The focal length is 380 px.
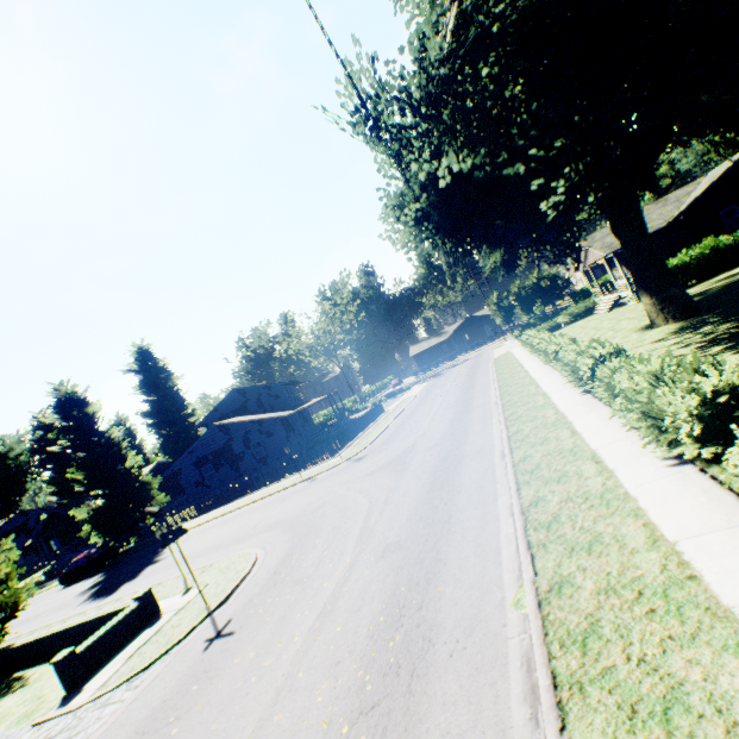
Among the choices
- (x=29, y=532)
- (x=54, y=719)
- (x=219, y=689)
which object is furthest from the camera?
(x=29, y=532)

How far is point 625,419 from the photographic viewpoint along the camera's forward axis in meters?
9.26

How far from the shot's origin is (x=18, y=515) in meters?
64.2

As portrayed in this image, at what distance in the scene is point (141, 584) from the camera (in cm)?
1824

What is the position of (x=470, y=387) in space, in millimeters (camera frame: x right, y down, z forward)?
(7723, 1409, 28940)

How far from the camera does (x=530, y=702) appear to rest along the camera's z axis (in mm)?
4161

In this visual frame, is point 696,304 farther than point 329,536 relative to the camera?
Yes

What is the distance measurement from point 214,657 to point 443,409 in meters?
19.0

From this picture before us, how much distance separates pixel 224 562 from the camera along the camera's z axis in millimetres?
14750

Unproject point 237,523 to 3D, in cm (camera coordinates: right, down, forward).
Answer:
(-744, 869, 2145)

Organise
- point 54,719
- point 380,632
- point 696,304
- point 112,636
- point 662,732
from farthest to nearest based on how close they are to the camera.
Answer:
point 696,304 > point 112,636 > point 54,719 > point 380,632 > point 662,732

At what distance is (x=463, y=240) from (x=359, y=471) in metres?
12.9

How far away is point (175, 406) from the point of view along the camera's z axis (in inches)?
2328

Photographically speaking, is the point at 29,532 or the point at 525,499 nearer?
the point at 525,499

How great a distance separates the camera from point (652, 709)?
344cm

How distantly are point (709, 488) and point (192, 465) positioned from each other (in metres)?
37.8

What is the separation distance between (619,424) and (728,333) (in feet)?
22.6

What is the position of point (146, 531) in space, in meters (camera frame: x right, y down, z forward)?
(-19.56, 14.30, 33.53)

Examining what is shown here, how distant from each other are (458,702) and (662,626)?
98.1 inches

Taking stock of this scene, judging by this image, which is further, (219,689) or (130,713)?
(130,713)

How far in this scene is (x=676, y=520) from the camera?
18.2ft

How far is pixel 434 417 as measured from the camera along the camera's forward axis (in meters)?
23.9

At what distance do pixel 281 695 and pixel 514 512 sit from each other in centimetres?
536
